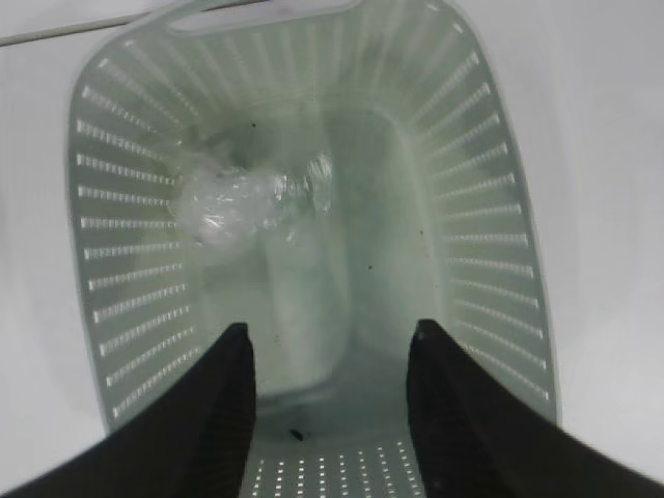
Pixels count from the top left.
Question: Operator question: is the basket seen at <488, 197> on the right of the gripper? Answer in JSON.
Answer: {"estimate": true}

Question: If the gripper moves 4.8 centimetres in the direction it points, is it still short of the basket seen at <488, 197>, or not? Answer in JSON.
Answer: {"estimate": true}

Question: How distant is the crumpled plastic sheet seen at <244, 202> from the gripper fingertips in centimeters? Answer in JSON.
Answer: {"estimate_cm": 15.3}

